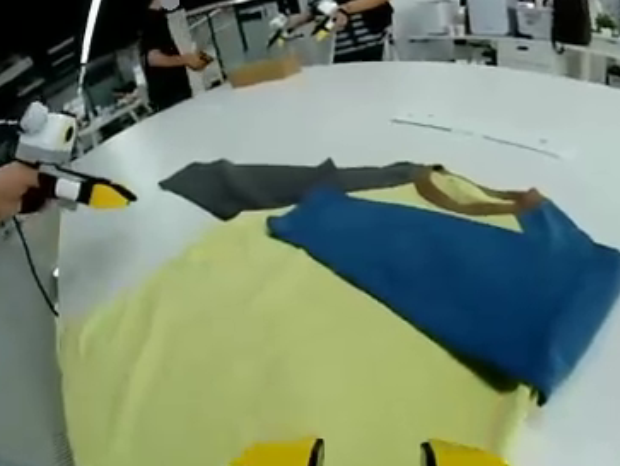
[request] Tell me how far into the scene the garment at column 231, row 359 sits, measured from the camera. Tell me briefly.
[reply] Somewhere near 0.228 metres.
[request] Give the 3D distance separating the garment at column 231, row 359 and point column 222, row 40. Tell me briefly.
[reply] ~5.827 metres
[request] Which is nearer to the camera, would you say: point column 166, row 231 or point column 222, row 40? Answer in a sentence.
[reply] Point column 166, row 231 is the nearer one.
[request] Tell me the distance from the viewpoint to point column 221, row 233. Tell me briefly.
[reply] Estimated at 0.361 metres.
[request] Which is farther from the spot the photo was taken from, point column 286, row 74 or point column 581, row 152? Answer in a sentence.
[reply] The more distant is point column 286, row 74.
